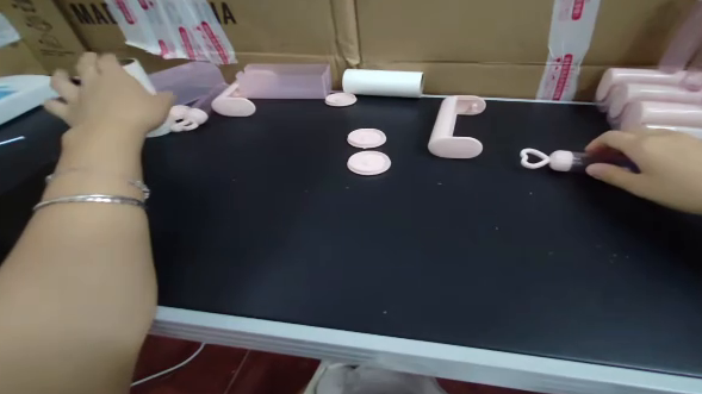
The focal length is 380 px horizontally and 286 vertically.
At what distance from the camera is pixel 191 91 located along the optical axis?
0.497 meters

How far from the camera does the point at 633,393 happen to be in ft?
0.608

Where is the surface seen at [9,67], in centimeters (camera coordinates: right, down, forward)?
(-47.0, -24.3, 54.8)

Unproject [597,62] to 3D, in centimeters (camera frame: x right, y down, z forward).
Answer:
(28.7, -20.8, 38.9)

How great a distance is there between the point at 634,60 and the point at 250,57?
47.1 cm

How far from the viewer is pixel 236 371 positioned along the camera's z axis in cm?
94.0

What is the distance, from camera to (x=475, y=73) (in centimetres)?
43.7

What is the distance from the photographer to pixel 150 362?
1.108m

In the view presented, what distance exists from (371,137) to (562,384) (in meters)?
0.282

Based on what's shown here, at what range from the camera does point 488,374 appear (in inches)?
7.94

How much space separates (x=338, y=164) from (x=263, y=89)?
224mm

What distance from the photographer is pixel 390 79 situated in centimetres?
43.8

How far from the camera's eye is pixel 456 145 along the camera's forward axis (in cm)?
33.2

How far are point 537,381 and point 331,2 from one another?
47.6cm

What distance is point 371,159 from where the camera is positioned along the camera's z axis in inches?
13.47

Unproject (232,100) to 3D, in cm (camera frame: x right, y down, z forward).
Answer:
(-13.4, -14.9, 43.2)
